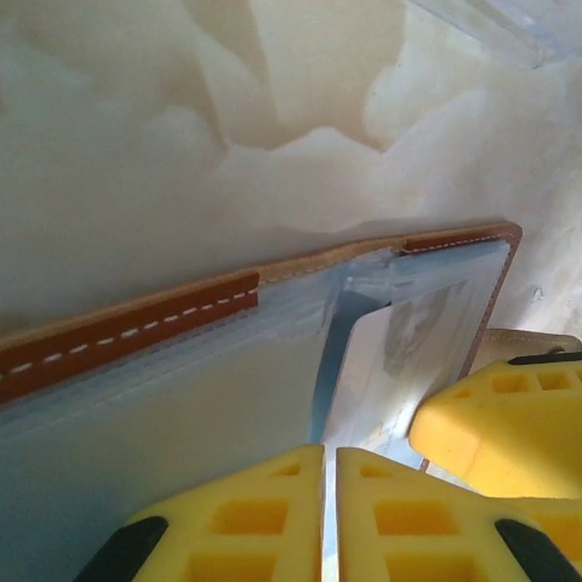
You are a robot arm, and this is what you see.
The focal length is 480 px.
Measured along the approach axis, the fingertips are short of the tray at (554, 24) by 5 centimetres.
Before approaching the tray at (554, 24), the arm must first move 5 centimetres to the right and 8 centimetres up.
